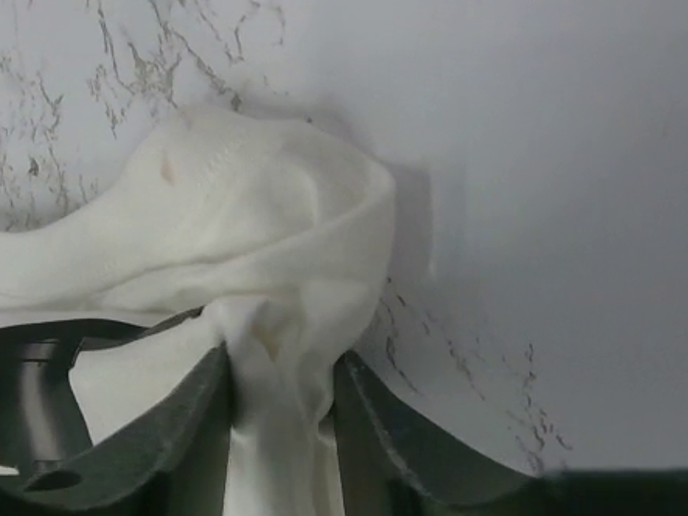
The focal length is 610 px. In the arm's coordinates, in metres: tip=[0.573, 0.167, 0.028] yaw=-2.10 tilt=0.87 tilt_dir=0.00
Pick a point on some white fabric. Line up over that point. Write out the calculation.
White fabric: at (257, 223)
Spot straight below the gripper: (282, 364)
Error right in the image ≈ -0.006 m
Error up in the image ≈ 0.035 m
Image right, in the arm's axes = (cos(yaw), sin(yaw)) = (cos(-2.10), sin(-2.10)) = (-0.505, -0.863)
Image up, in the arm's axes = (-sin(yaw), cos(yaw)) = (0.863, -0.505)
Move = error right × image right + error up × image up = -0.006 × (-0.505, -0.863) + 0.035 × (0.863, -0.505) = (0.033, -0.012) m
Goal = tip + move = (0.573, 0.167) + (0.033, -0.012) = (0.606, 0.155) m
Distance to move = √(0.033² + (-0.012)²) = 0.035 m
Lined up to begin with (within 0.02 m)? 0.035 ≥ 0.02, so no
